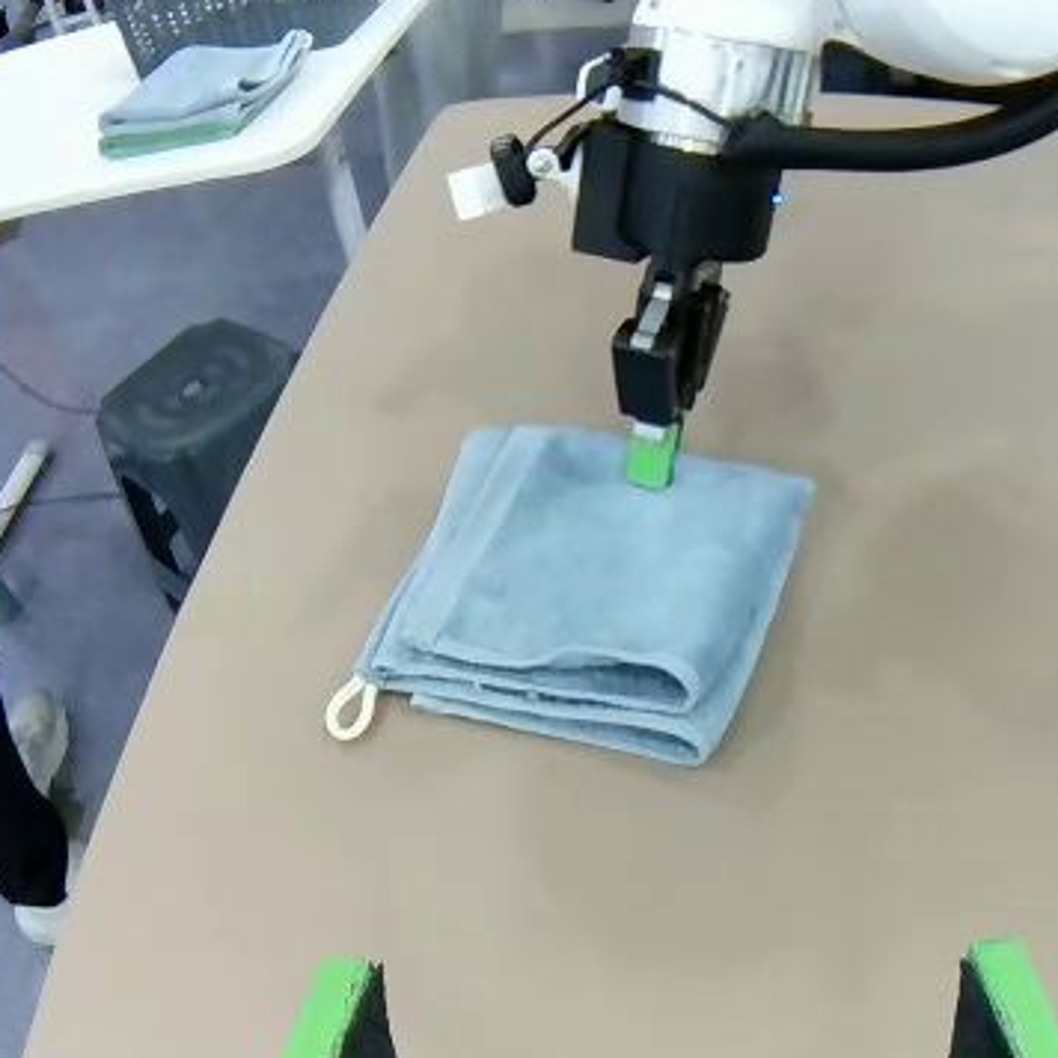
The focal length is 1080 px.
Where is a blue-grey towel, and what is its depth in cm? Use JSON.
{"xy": [586, 607], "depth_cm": 52.2}
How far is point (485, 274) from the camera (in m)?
0.709
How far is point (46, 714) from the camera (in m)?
1.538
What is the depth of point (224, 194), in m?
2.534
